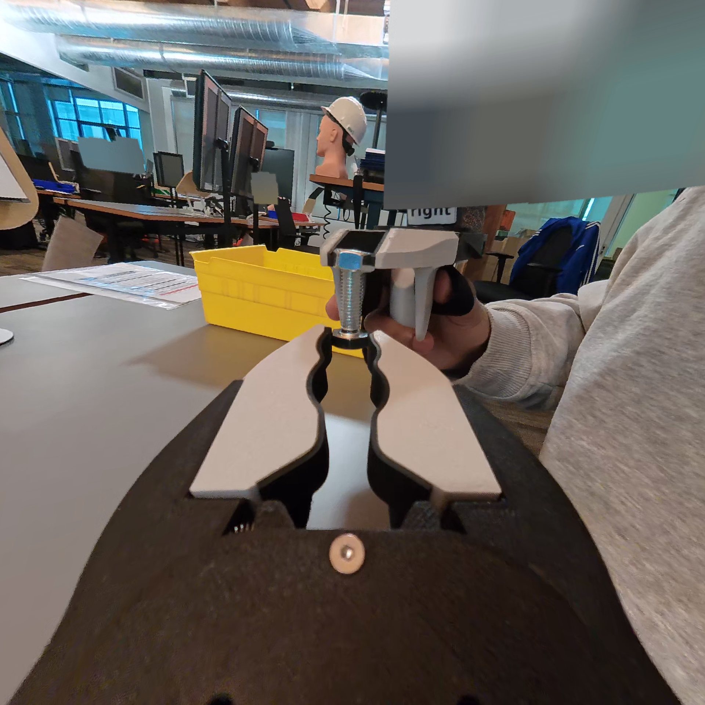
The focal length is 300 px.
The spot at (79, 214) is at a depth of 2.533 m.
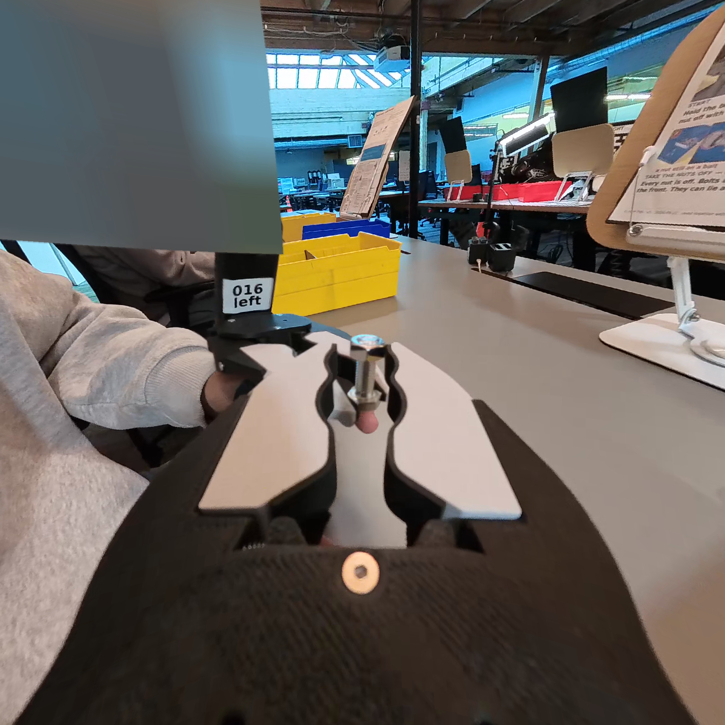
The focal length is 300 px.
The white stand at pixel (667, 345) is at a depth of 0.379 m.
